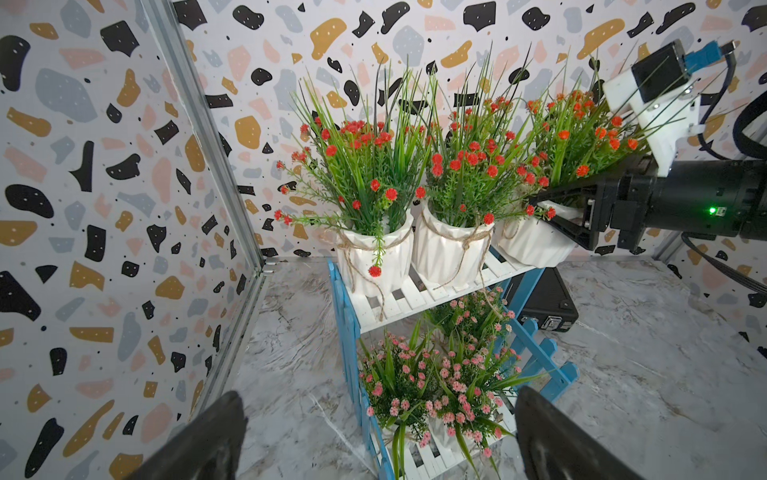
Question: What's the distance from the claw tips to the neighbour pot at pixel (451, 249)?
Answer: Approximately 22.8 cm

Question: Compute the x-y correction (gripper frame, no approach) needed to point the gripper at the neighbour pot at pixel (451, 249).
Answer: Right 8.2 cm / down 4.9 cm

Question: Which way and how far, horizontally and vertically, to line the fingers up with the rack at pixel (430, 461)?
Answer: Right 8.1 cm / down 38.0 cm

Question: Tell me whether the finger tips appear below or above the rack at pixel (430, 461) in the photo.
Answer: Above

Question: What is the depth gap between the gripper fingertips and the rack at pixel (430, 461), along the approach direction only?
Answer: Approximately 17.2 cm

